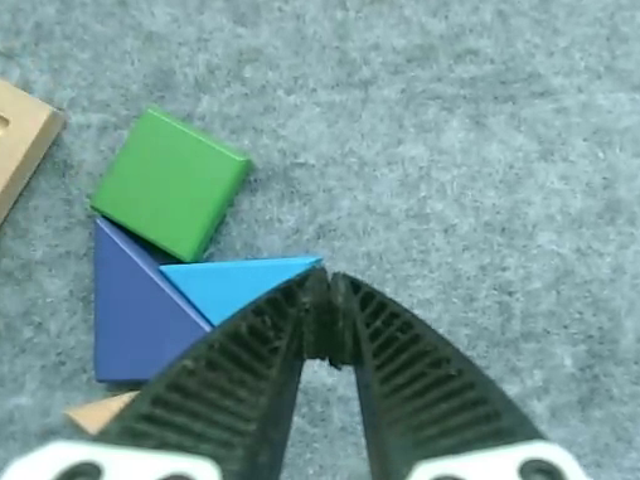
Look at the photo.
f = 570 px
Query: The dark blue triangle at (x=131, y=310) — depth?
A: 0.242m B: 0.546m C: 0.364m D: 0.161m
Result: D
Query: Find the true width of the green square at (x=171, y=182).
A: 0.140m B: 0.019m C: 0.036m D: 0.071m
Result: C
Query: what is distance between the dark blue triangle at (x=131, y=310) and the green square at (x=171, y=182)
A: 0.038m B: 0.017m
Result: A
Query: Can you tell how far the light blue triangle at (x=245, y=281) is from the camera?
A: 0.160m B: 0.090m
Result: A
